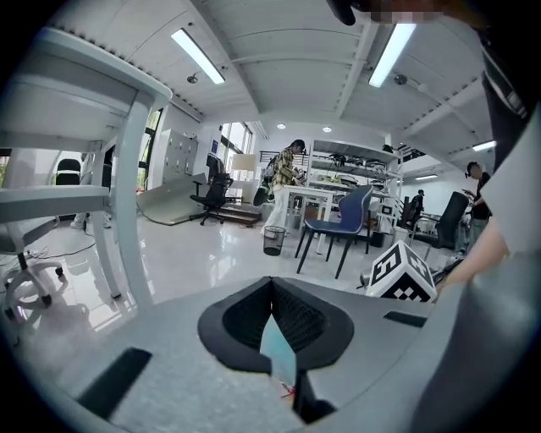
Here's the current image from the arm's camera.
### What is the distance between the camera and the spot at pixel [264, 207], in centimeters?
303.4 cm

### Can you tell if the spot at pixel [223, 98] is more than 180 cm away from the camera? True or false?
true

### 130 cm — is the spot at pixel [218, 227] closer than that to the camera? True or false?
false

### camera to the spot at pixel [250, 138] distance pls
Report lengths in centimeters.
555.0 cm

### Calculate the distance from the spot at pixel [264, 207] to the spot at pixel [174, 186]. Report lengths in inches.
82.0 in

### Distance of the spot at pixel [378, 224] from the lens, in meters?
2.553 m

